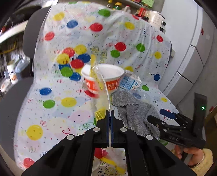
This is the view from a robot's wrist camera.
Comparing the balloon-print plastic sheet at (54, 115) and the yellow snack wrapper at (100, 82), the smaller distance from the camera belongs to the yellow snack wrapper.
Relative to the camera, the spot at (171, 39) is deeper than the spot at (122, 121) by 369 millimetres.
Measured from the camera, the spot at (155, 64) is 392 millimetres away.
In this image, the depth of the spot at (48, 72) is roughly 270 millimetres.
